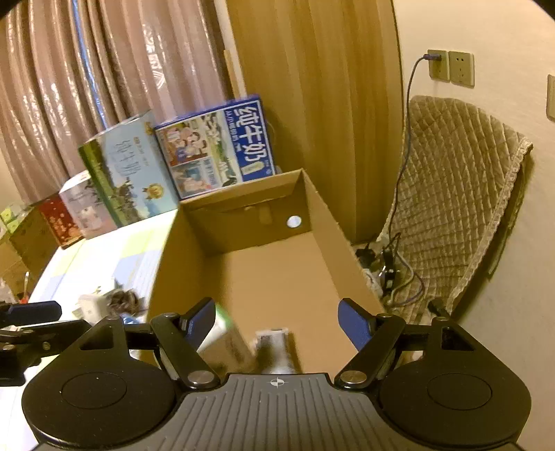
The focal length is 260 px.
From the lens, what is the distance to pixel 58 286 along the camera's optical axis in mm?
514

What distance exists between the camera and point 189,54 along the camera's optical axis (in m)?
1.143

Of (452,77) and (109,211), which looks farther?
(109,211)

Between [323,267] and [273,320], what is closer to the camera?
[273,320]

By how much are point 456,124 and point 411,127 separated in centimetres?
17.7

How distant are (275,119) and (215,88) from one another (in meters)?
0.855

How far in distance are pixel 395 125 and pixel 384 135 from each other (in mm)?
55

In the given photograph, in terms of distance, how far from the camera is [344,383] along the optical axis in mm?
55

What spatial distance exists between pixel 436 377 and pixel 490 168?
22.08 inches

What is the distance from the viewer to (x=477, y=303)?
23.29 inches

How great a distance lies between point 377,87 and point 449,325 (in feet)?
2.695

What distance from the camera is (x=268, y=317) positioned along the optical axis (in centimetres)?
36.2

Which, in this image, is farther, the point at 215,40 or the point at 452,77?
the point at 215,40

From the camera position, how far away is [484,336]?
0.563m

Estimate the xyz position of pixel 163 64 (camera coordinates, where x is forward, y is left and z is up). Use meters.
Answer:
(1.103, 0.622, 0.974)

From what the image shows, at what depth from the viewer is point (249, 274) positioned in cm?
43.5

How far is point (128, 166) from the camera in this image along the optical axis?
1.862 feet

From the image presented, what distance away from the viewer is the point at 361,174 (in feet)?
2.780

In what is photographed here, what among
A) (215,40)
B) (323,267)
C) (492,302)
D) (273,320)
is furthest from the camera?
(215,40)

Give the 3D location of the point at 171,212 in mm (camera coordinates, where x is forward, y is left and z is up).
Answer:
(667, 283, 76)

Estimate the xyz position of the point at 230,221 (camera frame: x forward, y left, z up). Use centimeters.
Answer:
(44.5, 7.8, 3.2)

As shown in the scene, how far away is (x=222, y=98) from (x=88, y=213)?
1.034 m

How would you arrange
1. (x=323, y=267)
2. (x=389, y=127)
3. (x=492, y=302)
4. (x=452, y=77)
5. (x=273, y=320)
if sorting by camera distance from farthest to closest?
(x=389, y=127) > (x=492, y=302) > (x=452, y=77) > (x=323, y=267) > (x=273, y=320)
